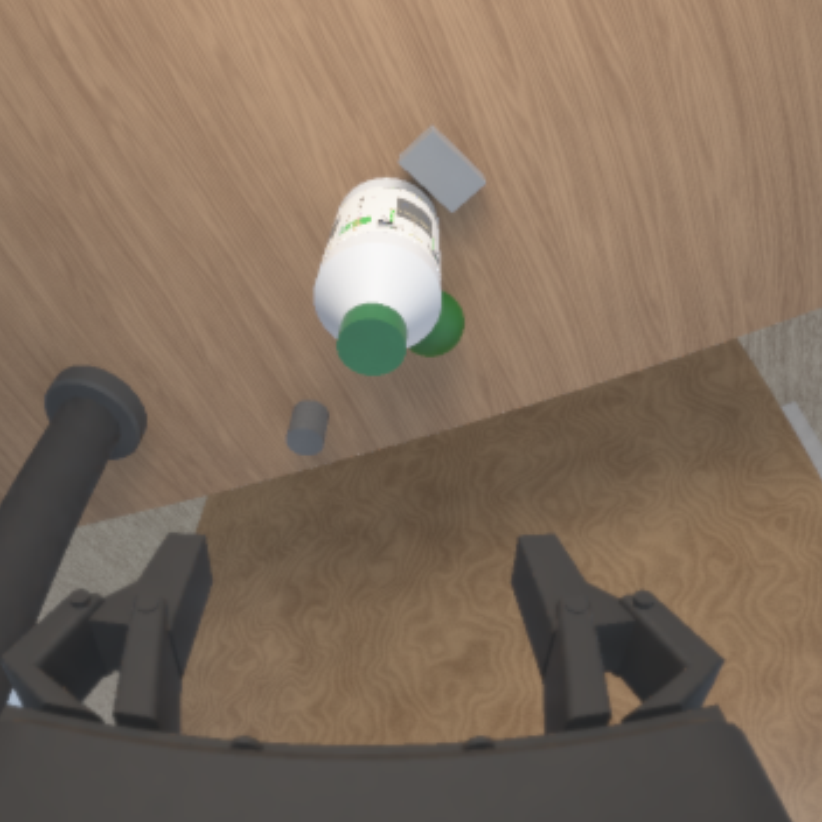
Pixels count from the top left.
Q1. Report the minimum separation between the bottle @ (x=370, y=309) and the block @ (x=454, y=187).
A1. ~0.007 metres

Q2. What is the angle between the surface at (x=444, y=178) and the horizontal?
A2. ~0 degrees

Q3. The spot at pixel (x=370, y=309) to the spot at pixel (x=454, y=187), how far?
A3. ~0.114 metres

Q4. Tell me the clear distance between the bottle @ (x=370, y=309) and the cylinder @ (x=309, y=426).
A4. ~0.120 metres

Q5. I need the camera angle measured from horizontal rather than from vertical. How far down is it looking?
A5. ~49 degrees

